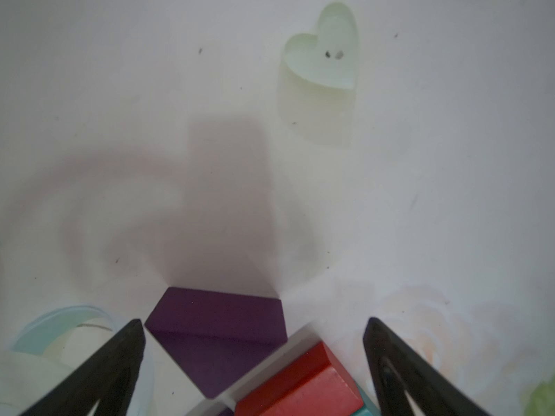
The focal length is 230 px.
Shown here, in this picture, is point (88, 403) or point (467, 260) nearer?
point (88, 403)

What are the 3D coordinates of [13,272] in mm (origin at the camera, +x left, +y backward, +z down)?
(138, -110, 32)

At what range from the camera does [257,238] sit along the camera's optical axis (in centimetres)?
12.0

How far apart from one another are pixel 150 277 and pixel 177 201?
42 millimetres

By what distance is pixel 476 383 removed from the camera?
149 millimetres

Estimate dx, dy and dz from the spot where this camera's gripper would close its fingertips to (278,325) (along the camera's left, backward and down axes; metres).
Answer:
(-0.008, -0.010, 0.002)

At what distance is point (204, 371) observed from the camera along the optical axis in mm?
100

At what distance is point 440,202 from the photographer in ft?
0.41

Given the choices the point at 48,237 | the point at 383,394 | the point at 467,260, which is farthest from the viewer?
the point at 467,260

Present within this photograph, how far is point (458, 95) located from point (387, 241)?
2.88 inches

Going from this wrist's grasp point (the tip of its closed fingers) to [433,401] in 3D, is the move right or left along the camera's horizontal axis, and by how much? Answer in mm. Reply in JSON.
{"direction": "right", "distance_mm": 49}

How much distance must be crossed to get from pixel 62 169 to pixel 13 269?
2.32 inches

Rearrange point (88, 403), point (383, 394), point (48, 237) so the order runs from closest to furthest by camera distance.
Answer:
point (88, 403), point (383, 394), point (48, 237)

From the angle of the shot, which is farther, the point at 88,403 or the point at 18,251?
the point at 18,251

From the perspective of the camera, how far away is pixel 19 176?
0.10 meters

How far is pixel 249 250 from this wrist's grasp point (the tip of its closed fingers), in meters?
0.04

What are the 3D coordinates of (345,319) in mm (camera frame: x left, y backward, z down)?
(-36, -134, 57)

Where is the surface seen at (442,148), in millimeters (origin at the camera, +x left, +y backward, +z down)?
(-80, -121, -27)

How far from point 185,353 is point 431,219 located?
0.13 m

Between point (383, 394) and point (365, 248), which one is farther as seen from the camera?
point (365, 248)

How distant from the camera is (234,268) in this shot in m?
0.12

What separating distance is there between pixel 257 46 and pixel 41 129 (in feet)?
0.35

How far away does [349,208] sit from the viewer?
0.401 ft

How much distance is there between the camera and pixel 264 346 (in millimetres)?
97

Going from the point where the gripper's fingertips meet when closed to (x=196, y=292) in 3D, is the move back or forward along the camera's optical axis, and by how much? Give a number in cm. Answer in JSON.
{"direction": "forward", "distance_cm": 2.3}

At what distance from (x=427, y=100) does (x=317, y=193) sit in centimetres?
6.5

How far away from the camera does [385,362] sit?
8.7 cm
